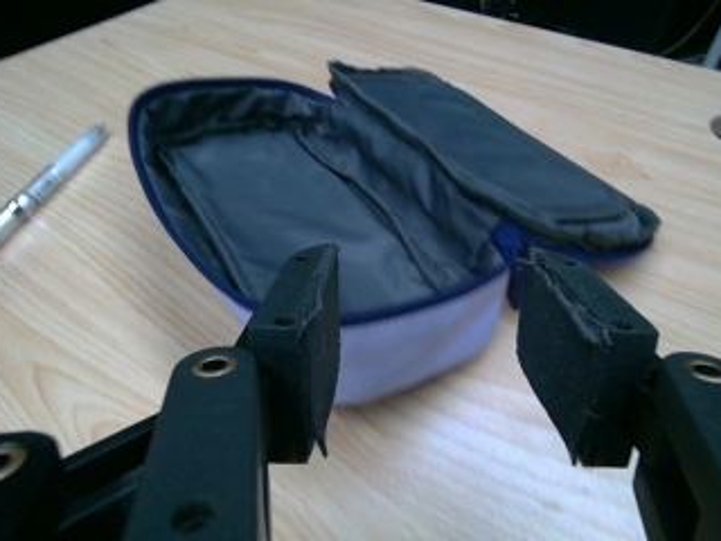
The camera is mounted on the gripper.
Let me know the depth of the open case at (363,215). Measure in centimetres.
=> Roughly 27.0 centimetres.
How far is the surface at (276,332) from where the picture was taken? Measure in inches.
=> Roughly 3.0 inches.
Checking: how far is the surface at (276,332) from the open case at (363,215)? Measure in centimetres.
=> Roughly 19.9 centimetres.
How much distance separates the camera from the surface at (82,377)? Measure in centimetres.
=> Roughly 21.6 centimetres.
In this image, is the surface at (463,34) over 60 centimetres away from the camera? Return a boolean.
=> False
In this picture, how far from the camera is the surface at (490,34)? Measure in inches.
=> Roughly 16.7 inches.
